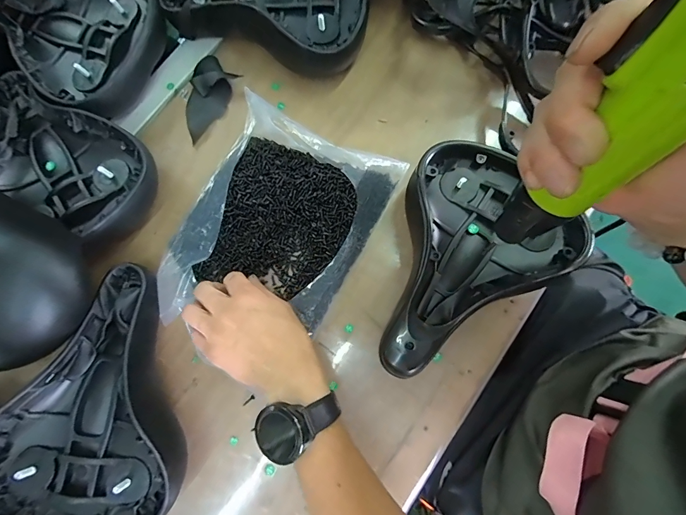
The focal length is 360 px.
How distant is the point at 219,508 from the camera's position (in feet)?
1.195

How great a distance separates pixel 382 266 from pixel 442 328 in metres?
0.104

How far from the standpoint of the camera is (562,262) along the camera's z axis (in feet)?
1.117

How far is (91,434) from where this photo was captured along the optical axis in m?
0.335

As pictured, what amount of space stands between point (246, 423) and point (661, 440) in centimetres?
38.2

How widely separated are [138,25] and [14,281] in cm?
31.3

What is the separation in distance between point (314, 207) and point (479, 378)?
0.852 ft

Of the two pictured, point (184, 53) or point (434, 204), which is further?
point (184, 53)

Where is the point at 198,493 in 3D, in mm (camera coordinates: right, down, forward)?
(-149, 242, 366)

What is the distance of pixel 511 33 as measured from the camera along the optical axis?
417 mm

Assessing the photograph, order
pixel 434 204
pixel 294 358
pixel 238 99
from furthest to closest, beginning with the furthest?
pixel 238 99, pixel 434 204, pixel 294 358

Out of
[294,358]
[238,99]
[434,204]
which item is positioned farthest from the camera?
[238,99]

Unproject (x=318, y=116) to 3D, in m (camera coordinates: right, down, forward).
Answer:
(-0.031, -0.184, 0.466)

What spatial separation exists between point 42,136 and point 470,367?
0.543 m

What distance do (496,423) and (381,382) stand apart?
7.28 inches

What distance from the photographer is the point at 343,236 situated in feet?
1.319

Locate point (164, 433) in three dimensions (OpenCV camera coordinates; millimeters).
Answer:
(-166, 164, 332)

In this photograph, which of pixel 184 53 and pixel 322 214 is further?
pixel 184 53

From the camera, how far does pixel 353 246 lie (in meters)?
0.400

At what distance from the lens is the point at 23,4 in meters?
0.433

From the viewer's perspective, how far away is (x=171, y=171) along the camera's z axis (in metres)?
0.437

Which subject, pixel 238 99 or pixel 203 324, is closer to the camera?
pixel 203 324

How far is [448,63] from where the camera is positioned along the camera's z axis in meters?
0.461
